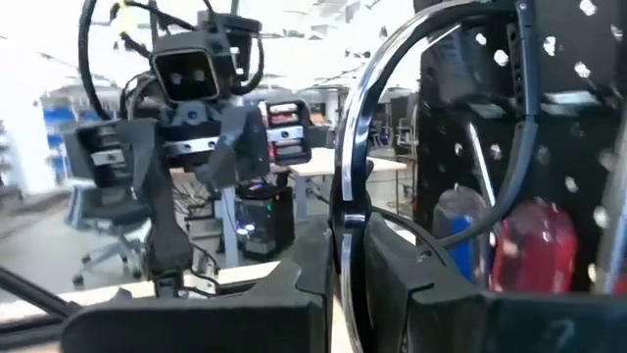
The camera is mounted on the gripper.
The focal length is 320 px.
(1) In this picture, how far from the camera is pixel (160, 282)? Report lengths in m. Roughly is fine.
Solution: around 0.59 m
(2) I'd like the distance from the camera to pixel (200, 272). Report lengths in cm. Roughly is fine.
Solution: around 67 cm
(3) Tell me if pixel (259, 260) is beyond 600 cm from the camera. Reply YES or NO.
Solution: NO
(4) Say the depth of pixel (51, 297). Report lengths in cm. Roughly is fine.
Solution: around 55 cm
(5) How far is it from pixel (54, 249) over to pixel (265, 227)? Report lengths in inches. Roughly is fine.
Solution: around 80 in
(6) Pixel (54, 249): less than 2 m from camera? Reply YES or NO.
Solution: NO
